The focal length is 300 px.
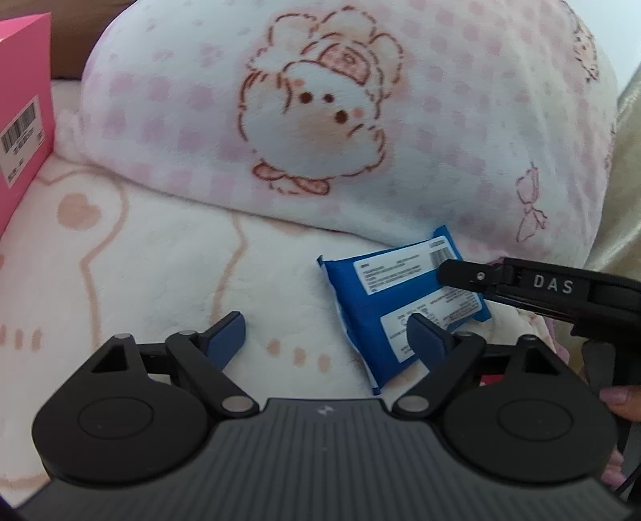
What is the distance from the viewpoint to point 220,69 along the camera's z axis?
14.6 cm

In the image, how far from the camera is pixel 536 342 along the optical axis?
78 mm

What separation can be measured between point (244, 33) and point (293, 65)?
0.126 ft

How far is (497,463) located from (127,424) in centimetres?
7.5

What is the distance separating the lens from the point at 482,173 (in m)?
0.213

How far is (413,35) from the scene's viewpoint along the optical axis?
0.171 m

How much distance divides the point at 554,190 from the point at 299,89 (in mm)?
269

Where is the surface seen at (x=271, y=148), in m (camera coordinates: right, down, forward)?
(-0.032, -0.060, 0.174)

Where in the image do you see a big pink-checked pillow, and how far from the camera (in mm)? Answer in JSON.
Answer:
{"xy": [321, 120], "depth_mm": 171}

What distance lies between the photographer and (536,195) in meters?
0.233

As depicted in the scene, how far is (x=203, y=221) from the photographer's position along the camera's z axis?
172mm

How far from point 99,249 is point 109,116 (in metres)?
0.084

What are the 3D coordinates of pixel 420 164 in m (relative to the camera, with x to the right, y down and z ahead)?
(0.068, -0.058, 0.200)

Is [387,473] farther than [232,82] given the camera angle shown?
No

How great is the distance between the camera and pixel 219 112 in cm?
15.5

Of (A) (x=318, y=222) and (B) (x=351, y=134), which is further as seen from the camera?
(A) (x=318, y=222)

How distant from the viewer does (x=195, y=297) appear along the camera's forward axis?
14.3 centimetres

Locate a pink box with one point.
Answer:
(24, 120)

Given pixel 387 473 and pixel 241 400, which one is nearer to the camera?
pixel 387 473

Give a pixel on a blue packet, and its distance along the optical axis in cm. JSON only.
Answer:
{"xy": [360, 304], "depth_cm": 16.7}
